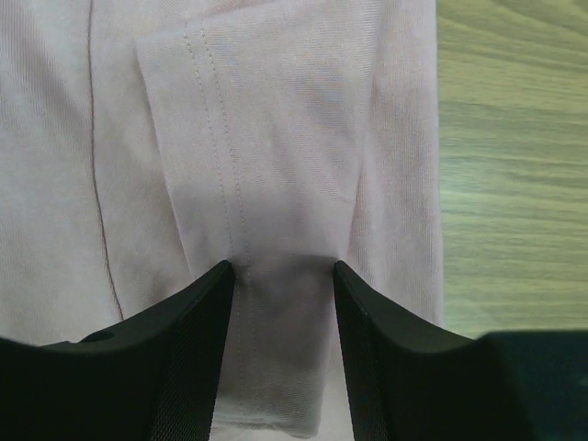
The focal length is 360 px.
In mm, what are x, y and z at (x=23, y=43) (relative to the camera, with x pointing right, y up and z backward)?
(-99, 66, -129)

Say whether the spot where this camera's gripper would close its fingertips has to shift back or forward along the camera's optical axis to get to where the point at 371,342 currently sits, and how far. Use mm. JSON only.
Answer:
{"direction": "back", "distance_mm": 76}

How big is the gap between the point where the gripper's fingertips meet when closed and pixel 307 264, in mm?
11

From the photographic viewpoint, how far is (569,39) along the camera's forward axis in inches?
5.97

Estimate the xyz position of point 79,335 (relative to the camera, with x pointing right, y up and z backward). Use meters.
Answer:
(-0.094, -0.047, -0.153)

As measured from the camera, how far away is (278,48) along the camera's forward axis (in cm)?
13.7

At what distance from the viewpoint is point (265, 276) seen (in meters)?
0.152

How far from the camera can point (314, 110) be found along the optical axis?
0.467 feet

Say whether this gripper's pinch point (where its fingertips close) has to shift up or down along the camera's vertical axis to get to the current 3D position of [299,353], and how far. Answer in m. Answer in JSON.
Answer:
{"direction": "down", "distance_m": 0.041}

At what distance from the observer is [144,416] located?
0.214ft

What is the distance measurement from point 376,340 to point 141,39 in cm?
13.4

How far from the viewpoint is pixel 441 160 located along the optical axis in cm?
15.6

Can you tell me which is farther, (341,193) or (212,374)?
(341,193)

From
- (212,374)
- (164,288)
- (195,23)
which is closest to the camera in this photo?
(212,374)

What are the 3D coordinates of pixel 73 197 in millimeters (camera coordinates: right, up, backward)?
(-90, 11, -144)

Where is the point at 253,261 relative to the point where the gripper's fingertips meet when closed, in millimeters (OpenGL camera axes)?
(-12, 1, -1)

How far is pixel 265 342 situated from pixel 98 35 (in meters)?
0.140

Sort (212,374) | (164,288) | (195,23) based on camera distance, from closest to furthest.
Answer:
1. (212,374)
2. (195,23)
3. (164,288)

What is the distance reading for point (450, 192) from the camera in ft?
0.522

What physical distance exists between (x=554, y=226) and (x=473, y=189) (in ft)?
0.146

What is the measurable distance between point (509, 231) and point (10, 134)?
0.213 m

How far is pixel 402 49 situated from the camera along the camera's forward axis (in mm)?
145

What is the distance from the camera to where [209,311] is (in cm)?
10.6

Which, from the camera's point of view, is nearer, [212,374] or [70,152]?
[212,374]

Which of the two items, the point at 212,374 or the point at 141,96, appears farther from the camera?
the point at 141,96

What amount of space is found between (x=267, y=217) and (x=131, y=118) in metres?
0.066

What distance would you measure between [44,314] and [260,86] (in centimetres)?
13.1
